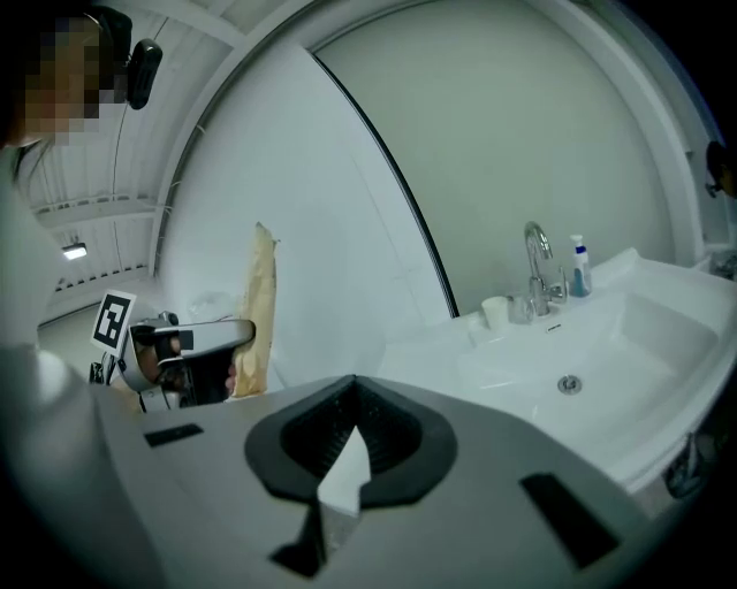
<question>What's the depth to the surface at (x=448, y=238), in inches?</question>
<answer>Depth: 23.9 inches.</answer>
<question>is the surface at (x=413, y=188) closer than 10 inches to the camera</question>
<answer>no</answer>
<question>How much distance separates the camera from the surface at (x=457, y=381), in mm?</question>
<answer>It's about 355 millimetres away.</answer>
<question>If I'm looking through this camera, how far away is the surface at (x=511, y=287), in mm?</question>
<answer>Approximately 551 millimetres.</answer>
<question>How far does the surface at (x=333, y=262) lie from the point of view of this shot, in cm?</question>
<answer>The depth is 63.5 centimetres.</answer>
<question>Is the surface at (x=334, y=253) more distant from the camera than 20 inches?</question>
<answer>yes</answer>
